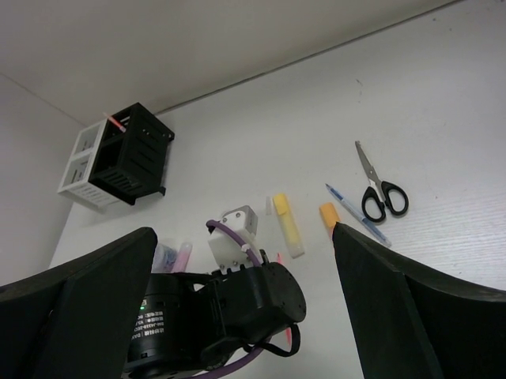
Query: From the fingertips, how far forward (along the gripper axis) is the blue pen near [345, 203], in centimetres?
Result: About 22.2 cm.
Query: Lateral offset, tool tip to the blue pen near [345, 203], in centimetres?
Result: Looks like 15.0 cm to the right.
